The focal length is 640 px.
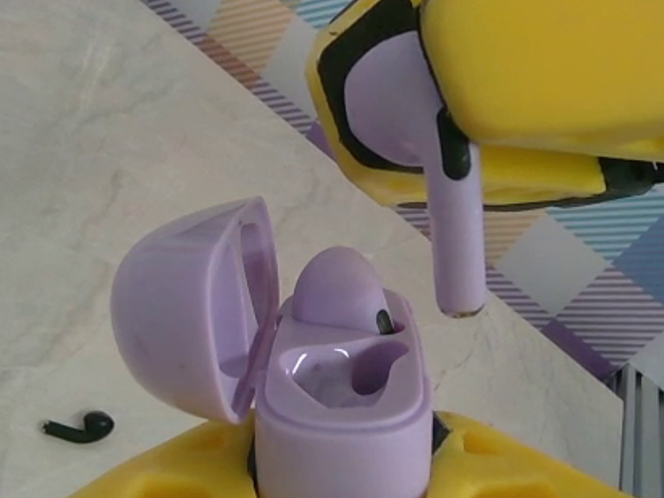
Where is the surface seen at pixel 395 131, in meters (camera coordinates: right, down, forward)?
(0.007, -0.013, 0.072)

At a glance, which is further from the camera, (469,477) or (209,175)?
(209,175)

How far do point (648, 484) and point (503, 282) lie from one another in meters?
0.249

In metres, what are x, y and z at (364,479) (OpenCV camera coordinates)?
(0.003, 0.023, 0.064)

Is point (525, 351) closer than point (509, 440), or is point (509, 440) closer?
point (509, 440)

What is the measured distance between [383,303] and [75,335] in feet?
1.026

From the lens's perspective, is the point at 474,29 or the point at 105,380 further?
the point at 105,380

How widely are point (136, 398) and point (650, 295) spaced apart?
0.534 m

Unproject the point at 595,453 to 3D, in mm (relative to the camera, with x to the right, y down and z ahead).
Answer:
(223, 172, 539)

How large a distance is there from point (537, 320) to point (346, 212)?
0.270m

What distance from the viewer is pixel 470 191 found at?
0.069 m

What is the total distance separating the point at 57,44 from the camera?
0.552 m

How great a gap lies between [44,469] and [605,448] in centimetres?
45.3

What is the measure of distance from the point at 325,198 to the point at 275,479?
1.787 ft

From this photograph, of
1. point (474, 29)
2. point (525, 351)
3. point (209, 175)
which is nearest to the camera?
point (474, 29)

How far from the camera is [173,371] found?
2.75 inches

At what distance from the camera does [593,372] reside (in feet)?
2.334

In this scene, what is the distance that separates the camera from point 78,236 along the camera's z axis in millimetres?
411

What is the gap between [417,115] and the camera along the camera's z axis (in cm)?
6.8

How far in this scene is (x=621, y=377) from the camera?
2.232 ft

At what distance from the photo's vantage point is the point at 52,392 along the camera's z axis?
0.329 meters

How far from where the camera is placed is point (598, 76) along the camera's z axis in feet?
0.194

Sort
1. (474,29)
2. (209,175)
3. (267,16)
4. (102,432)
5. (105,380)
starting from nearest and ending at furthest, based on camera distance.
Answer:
1. (474,29)
2. (102,432)
3. (105,380)
4. (209,175)
5. (267,16)
